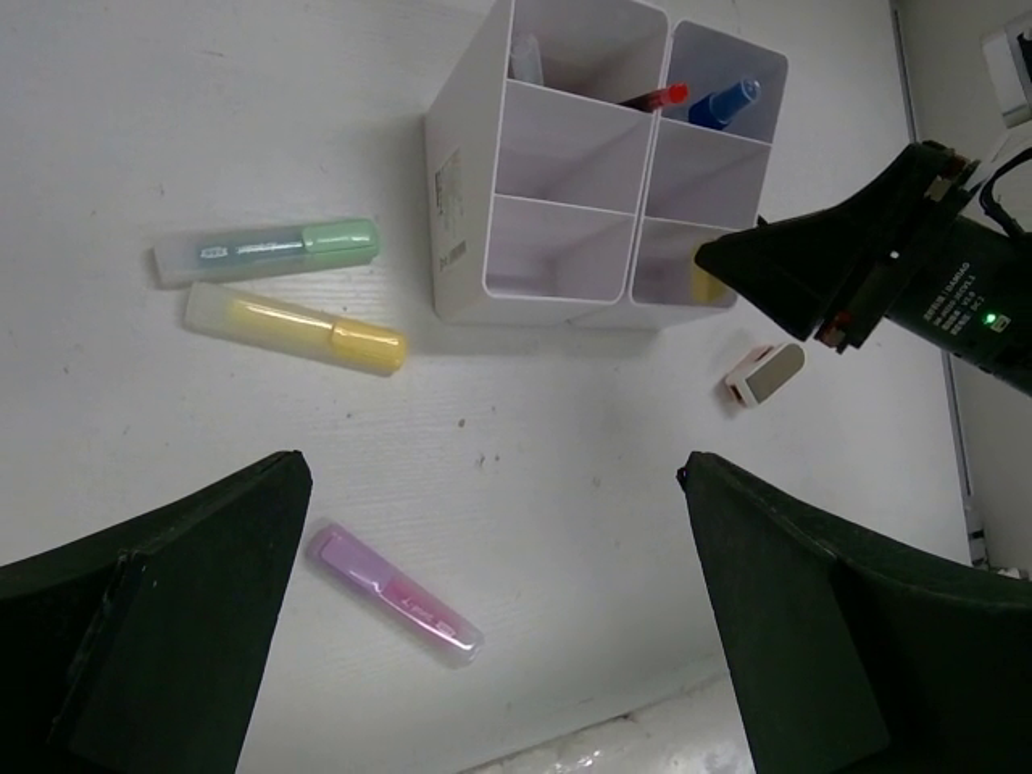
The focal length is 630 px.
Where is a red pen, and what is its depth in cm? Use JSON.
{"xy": [665, 97], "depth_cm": 33.1}
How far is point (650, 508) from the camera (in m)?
0.460
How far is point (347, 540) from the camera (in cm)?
34.4
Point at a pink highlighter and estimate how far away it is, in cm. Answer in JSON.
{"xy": [334, 547], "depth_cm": 33.9}
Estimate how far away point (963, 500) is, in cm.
66.9
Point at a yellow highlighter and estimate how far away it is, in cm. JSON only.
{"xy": [223, 313], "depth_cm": 32.8}
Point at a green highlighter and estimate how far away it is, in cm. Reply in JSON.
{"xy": [274, 250], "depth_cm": 34.0}
